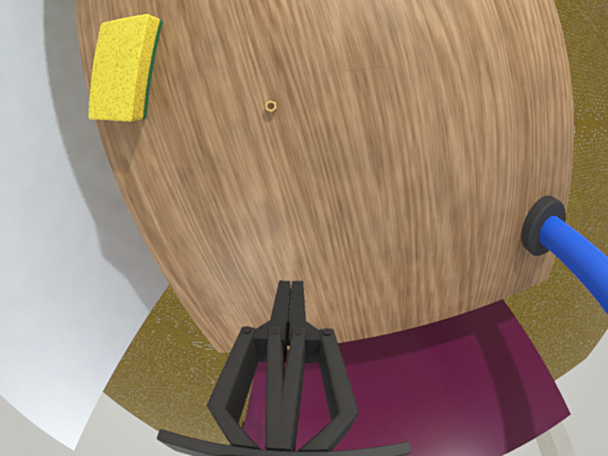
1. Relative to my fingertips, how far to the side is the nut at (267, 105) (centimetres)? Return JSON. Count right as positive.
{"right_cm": -2.6}
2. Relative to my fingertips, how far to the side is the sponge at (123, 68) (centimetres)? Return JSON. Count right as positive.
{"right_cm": -17.1}
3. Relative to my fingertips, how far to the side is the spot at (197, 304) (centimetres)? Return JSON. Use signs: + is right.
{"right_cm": -15.2}
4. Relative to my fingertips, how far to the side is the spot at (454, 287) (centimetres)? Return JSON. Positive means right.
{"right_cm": 22.1}
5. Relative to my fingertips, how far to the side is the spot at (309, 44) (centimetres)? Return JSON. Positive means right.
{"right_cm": 1.3}
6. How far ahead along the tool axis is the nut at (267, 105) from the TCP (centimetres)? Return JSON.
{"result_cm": 10.5}
